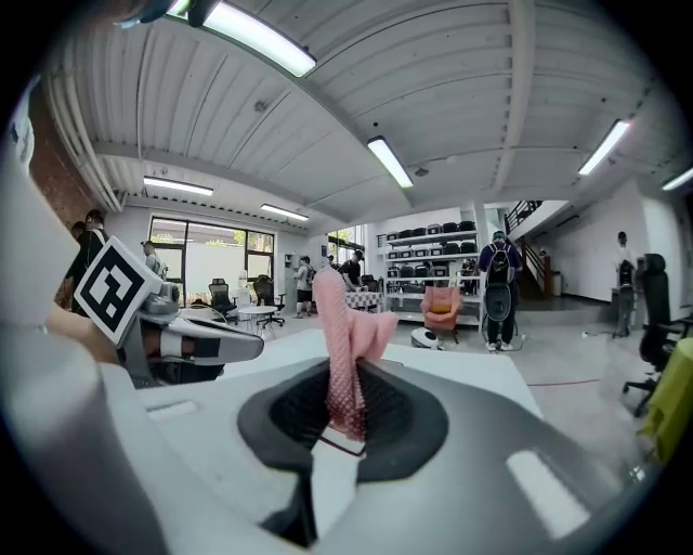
**Distance of point (x=429, y=165) from the lens in metres?**
Roughly 2.35m.

**Is point (x=269, y=164) or point (x=247, y=263) the nearer one?**
I'd say point (x=269, y=164).

**Need to know how much deeper point (x=326, y=158) is than point (x=284, y=348). Answer in metres.**
I'd say 1.73m.

